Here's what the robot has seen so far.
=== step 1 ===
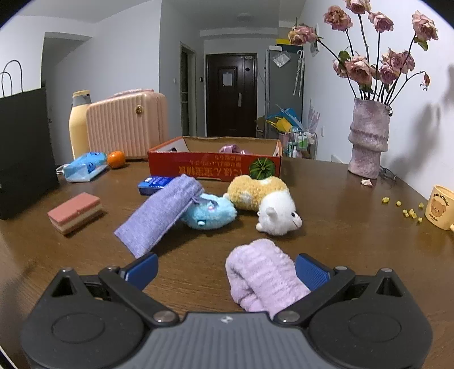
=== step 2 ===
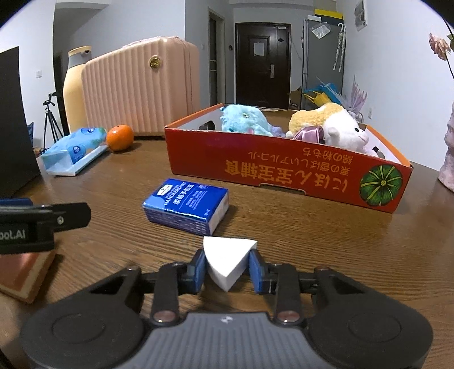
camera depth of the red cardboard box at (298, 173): 23.9 centimetres
